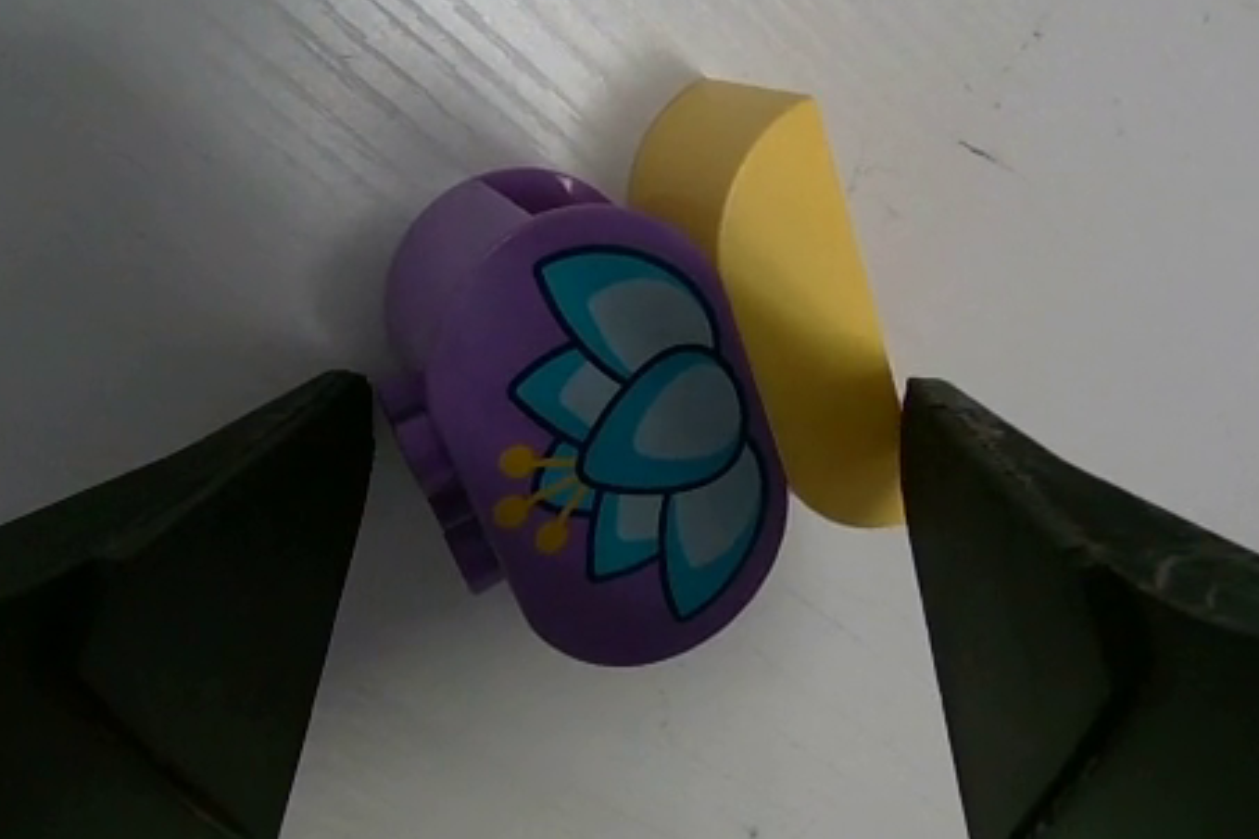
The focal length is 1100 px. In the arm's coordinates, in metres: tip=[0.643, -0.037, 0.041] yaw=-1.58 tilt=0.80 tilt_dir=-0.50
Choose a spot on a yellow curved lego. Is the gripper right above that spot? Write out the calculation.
Yellow curved lego: pixel (735, 168)
Where the gripper would land: (629, 400)
Error right in the image ≈ 0.008 m
Error up in the image ≈ 0.033 m
Image right, in the arm's axes = (cos(yaw), sin(yaw)) = (cos(-1.58), sin(-1.58)) = (-0.009, -1.000)
Image up, in the arm's axes = (-sin(yaw), cos(yaw)) = (1.000, -0.009)
Move = error right × image right + error up × image up = 0.008 × (-0.009, -1.000) + 0.033 × (1.000, -0.009) = (0.033, -0.008) m
Target = tip + move = (0.643, -0.037) + (0.033, -0.008) = (0.676, -0.045) m
Distance to move = √(0.033² + (-0.008)²) = 0.034 m
Lined up (within 0.02 m)? 0.034 ≥ 0.02, so no
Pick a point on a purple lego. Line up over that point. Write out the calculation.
Purple lego: pixel (573, 412)
Where the gripper would land: (629, 400)
Error right in the image ≈ -0.018 m
Error up in the image ≈ 0.009 m
Image right, in the arm's axes = (cos(yaw), sin(yaw)) = (cos(-1.58), sin(-1.58)) = (-0.009, -1.000)
Image up, in the arm's axes = (-sin(yaw), cos(yaw)) = (1.000, -0.009)
Move = error right × image right + error up × image up = -0.018 × (-0.009, -1.000) + 0.009 × (1.000, -0.009) = (0.009, 0.018) m
Target = tip + move = (0.643, -0.037) + (0.009, 0.018) = (0.652, -0.019) m
Distance to move = √(0.009² + 0.018²) = 0.02012 m
Lined up before the move (within 0.02 m)? 0.02012 ≥ 0.02, so no
